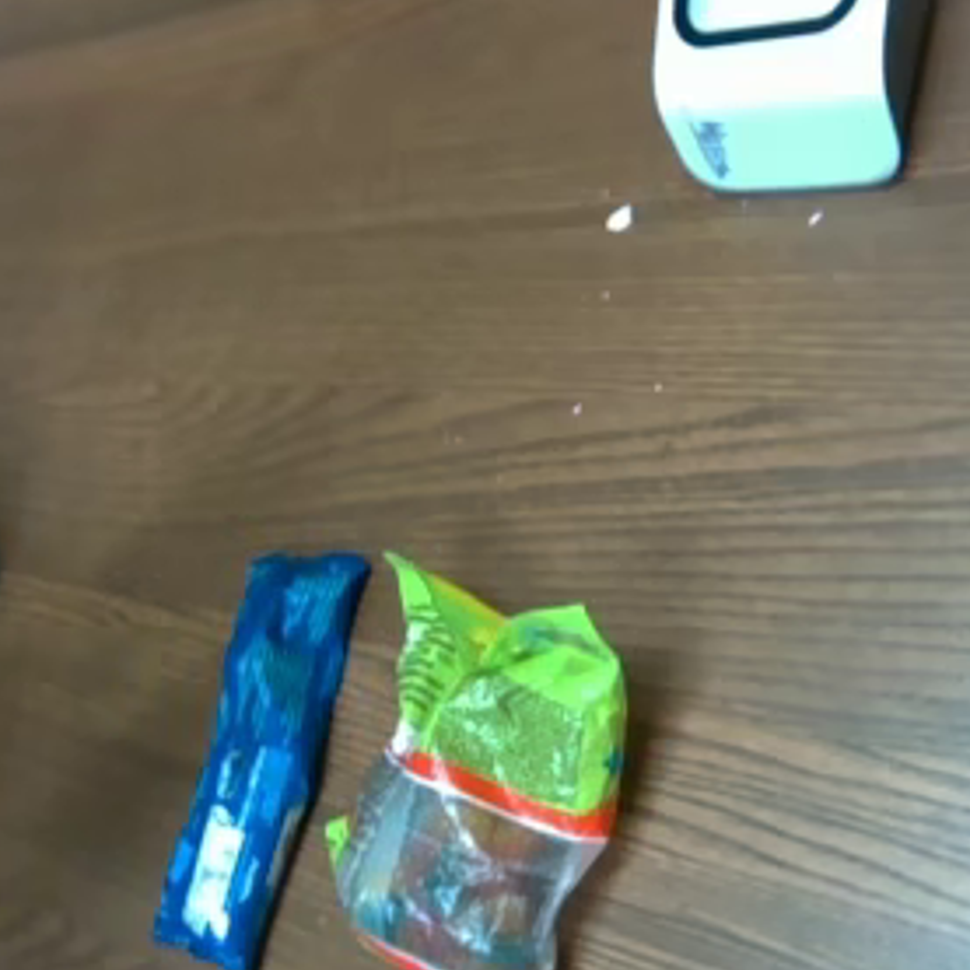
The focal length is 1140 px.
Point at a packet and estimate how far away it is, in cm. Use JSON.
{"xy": [470, 842], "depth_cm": 40.2}
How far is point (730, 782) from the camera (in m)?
0.41
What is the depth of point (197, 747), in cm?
54.5
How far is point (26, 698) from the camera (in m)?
0.62
